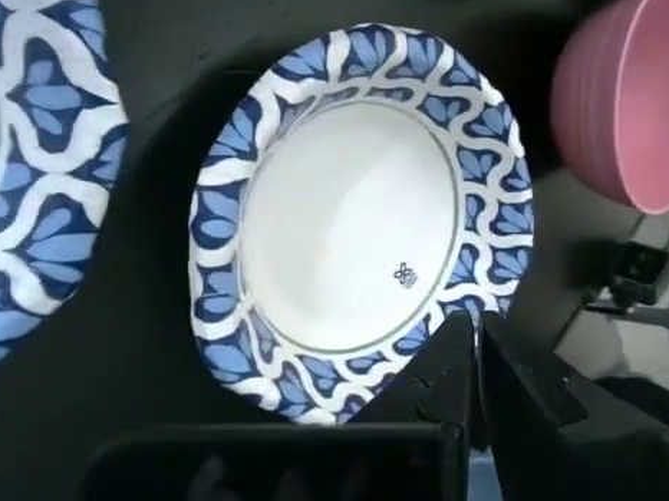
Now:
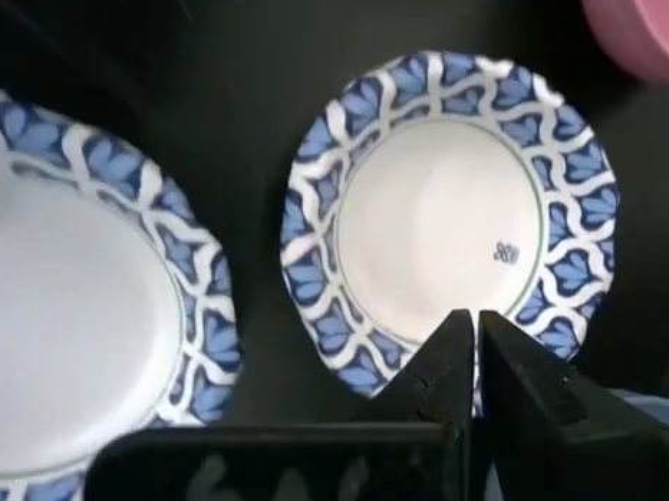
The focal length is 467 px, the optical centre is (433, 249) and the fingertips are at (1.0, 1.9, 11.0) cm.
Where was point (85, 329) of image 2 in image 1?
out of view
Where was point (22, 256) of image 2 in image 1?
out of view
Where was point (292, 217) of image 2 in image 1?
[238, 132]
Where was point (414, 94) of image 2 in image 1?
[413, 73]
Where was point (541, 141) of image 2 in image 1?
[486, 181]
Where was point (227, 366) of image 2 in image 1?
[53, 288]
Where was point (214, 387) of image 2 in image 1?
[15, 311]
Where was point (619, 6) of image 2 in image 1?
[596, 103]
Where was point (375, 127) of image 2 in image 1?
[360, 83]
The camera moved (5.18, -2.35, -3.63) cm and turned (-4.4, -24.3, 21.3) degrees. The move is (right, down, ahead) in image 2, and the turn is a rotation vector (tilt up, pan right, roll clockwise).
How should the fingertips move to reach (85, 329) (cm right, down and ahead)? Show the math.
Same point in image 1: out of view, so can't triangulate
Estimated depth ≈ 21.1 cm
Right of the camera ≈ -16.0 cm
Down from the camera ≈ 3.7 cm
From the fingertips = (right, down, depth) - fingertips = (-16.0, 3.7, 21.1) - (1.0, 1.9, 11.0) = (-17.0, 1.8, 10.1) cm
Would the fingertips close on that exact spot? no
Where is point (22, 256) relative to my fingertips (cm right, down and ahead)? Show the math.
Same point in image 1: out of view, so can't triangulate
Estimated depth ≈ 19.9 cm
Right of the camera ≈ -17.8 cm
Down from the camera ≈ 0.3 cm
From the fingertips = (right, down, depth) - fingertips = (-17.8, 0.3, 19.9) - (1.0, 1.9, 11.0) = (-18.8, -1.6, 8.9) cm
Would the fingertips close on that exact spot? no
